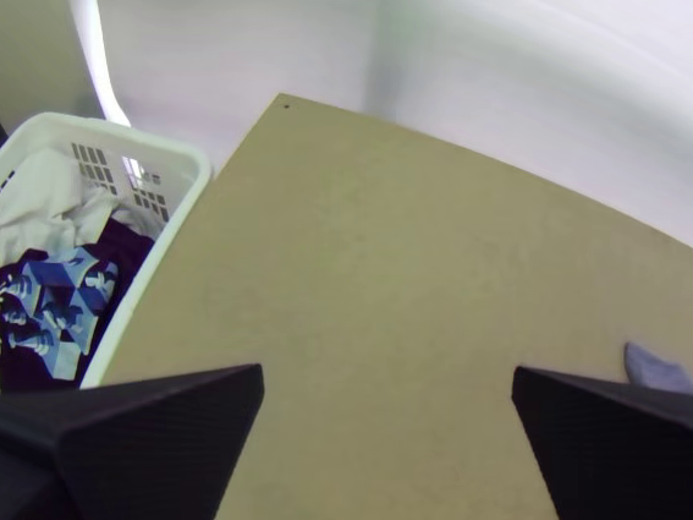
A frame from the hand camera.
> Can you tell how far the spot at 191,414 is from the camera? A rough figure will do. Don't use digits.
seventy-four millimetres
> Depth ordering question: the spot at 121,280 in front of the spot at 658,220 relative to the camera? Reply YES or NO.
YES
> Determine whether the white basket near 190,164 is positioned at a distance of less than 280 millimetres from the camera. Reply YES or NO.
NO
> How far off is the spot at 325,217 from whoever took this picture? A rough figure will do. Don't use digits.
four hundred sixty millimetres
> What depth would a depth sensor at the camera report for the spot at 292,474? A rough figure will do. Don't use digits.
three hundred twenty-four millimetres
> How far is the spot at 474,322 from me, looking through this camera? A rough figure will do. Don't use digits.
four hundred ten millimetres
